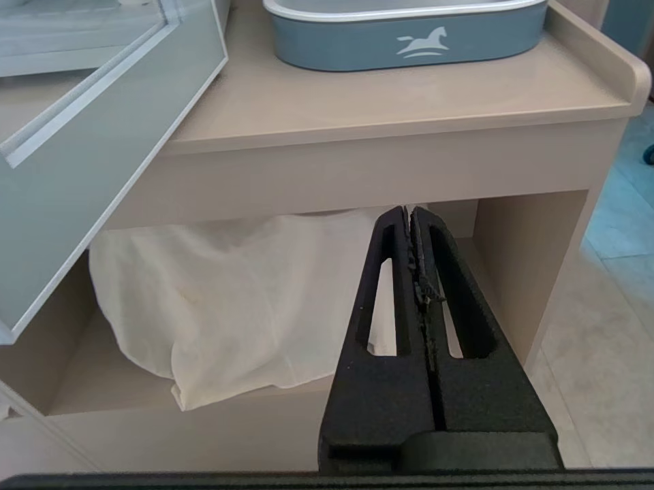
Operator: How far off is the surface at (312, 337) from whoever took this picture? (Unit: millimeters)
Robot: 718
Operator: Please report the distance between the lens and the surface at (399, 82). (Unit: millimeters)
Robot: 459
Operator: Which of these two is further from the camera: the surface at (52, 37), the surface at (260, 439)?
Robot: surface at (260, 439)
Operator: what is distance of the surface at (242, 117) to the camera
(Unit: millimeters)
Robot: 431
Operator: Give me the range from the camera to the surface at (233, 88). (Unit: millimeters)
Robot: 479
Operator: What's the camera's distance to the surface at (620, 425)? (Unit: millimeters)
Robot: 1001
